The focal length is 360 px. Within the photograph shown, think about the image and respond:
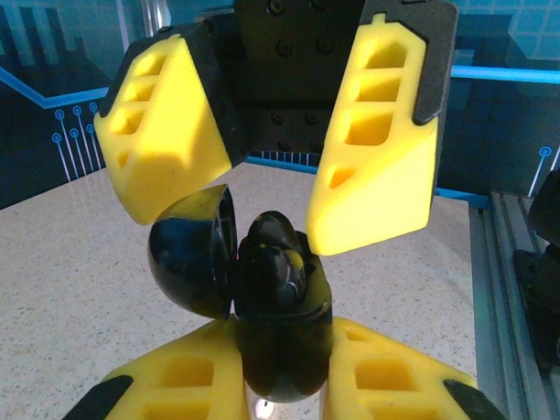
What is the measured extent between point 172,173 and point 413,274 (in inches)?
15.33

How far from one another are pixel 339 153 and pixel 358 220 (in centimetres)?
1.6

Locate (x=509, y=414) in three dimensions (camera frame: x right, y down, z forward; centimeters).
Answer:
(18.8, 16.8, 28.9)

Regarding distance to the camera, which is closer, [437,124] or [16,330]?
[437,124]

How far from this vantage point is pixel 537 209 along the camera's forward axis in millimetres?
349

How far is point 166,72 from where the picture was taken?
0.117 metres

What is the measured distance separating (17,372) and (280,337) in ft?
1.181

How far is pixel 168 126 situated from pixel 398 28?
0.075 meters

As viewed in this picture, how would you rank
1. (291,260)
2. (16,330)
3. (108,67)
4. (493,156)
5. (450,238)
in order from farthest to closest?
(108,67) → (493,156) → (450,238) → (16,330) → (291,260)

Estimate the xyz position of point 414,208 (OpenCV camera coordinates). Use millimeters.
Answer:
(35, 0, 92)

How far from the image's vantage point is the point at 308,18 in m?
0.123

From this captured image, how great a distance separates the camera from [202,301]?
6.5 cm

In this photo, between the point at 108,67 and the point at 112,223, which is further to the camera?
the point at 108,67

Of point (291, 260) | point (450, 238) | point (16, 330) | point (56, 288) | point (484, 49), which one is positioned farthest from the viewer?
point (484, 49)

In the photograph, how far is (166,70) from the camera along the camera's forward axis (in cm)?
11.7

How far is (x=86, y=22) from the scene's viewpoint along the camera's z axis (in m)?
0.661

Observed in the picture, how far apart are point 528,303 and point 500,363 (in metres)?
0.089

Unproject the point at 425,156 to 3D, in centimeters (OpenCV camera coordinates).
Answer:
(3.4, -1.2, 8.1)

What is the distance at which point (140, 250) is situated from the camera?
0.482m

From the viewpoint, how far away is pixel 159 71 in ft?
0.411

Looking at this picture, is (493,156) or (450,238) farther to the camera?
(493,156)

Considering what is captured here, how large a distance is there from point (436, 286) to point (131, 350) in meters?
0.337

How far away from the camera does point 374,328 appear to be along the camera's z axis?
36.2cm
